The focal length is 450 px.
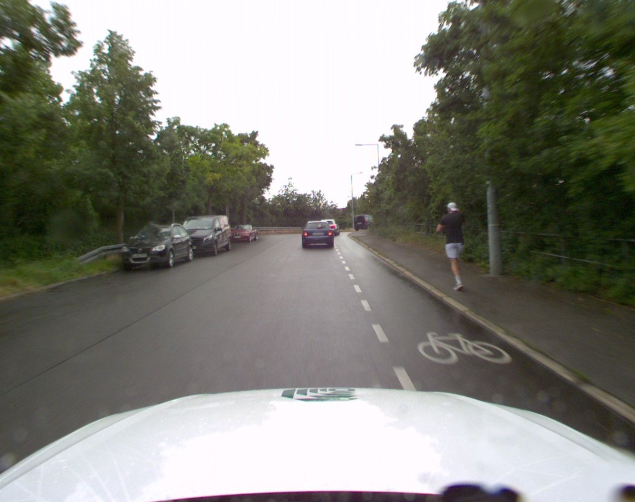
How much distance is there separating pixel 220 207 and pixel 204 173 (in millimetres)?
11419

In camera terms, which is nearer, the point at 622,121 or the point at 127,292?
the point at 622,121

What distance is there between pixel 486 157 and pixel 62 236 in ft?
60.3

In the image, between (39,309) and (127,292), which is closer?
(39,309)

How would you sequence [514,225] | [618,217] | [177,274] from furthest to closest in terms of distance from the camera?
[177,274], [514,225], [618,217]

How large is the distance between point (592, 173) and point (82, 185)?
53.7 feet

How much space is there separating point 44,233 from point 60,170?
3949 mm

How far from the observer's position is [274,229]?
2027 inches

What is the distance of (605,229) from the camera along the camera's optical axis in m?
7.95

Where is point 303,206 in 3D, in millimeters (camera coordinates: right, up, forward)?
(-1898, 5879, 59366)

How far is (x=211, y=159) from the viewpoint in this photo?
1175 inches

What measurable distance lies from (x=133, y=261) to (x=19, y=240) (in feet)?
19.1

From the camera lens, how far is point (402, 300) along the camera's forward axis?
28.3ft

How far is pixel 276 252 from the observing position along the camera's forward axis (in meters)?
21.5

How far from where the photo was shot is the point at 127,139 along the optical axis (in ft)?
53.9

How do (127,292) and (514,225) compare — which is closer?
(127,292)

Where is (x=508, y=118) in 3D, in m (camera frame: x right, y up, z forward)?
(3.77, 2.60, 8.78)

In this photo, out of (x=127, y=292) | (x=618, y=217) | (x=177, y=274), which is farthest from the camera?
(x=177, y=274)

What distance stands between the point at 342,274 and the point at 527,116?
616cm

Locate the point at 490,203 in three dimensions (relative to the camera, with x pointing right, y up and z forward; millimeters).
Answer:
(4403, 1231, 11494)

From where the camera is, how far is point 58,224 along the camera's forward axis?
19.7 m

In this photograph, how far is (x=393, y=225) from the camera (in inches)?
1223

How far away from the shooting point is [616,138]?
18.2 feet
